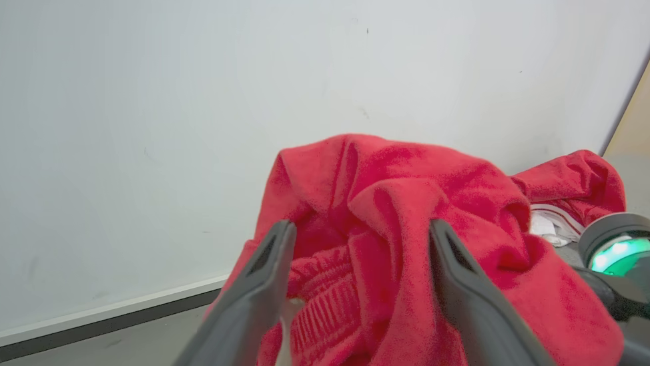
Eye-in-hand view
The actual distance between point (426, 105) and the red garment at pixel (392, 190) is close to 74.3 centimeters.
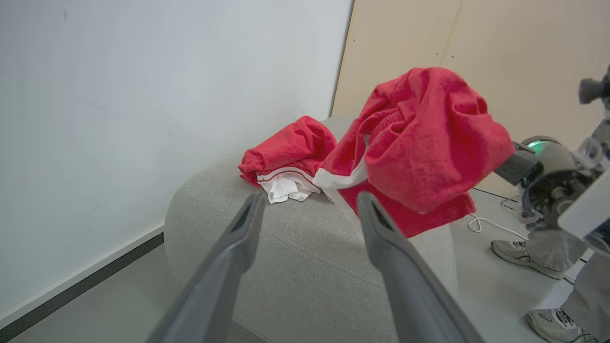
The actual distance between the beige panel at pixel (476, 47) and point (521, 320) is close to 112.4 centimeters.
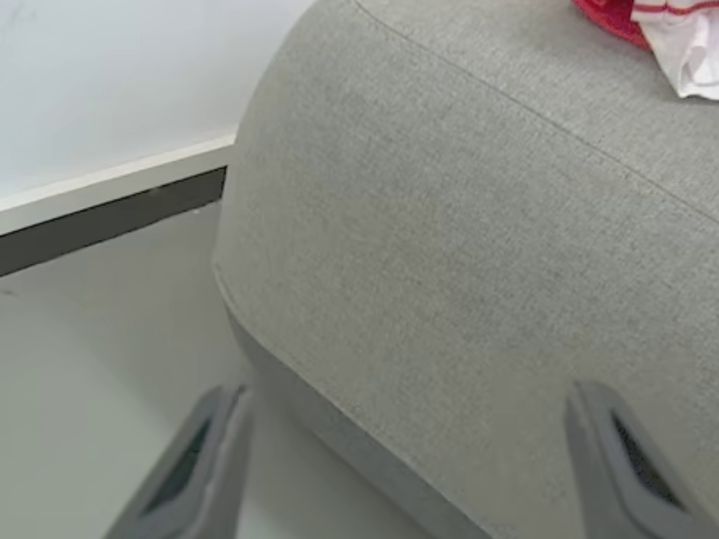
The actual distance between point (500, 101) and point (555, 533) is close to 22.4 centimeters.
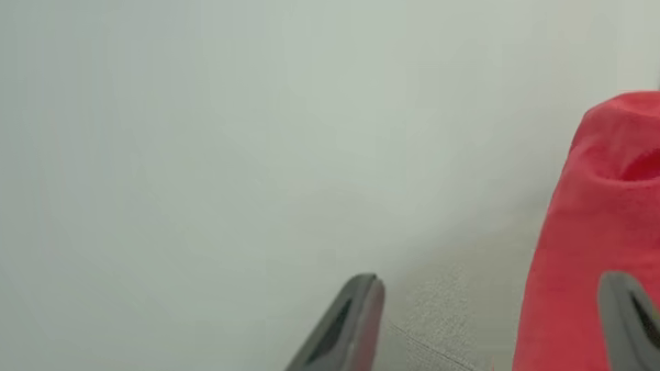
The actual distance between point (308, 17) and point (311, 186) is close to 21.2 centimeters.
